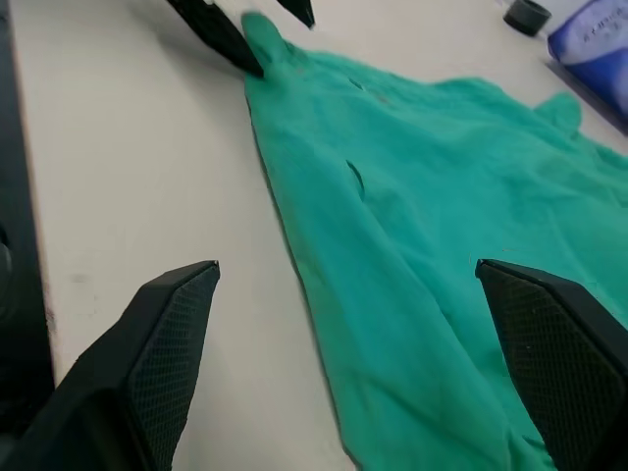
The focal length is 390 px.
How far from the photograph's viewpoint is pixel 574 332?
0.212 ft

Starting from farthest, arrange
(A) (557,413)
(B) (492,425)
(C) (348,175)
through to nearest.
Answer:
1. (C) (348,175)
2. (B) (492,425)
3. (A) (557,413)

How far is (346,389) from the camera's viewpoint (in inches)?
5.59

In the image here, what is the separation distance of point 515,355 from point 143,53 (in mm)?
247

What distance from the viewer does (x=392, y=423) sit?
0.136 meters

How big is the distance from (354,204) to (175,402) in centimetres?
13.0

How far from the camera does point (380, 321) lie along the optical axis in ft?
0.515

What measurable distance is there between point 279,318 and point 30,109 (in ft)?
0.504

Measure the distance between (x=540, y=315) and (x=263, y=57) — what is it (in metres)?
0.239

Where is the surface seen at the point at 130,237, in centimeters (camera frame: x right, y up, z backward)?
(-7.4, -0.1, -15.6)

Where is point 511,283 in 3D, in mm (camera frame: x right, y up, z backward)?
(45, -11, -86)

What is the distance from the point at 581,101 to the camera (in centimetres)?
48.3

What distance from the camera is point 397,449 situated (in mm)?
132

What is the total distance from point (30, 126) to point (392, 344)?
186mm

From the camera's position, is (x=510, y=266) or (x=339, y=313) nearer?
(x=510, y=266)

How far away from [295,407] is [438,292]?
0.269 ft

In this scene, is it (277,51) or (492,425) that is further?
(277,51)

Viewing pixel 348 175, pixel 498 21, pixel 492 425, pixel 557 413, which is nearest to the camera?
pixel 557 413

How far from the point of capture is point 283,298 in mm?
160

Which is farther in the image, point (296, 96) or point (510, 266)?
point (296, 96)

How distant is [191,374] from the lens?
0.079 metres

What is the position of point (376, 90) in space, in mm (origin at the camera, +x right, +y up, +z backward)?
(50, 112, -299)

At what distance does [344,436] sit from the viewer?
0.435 feet
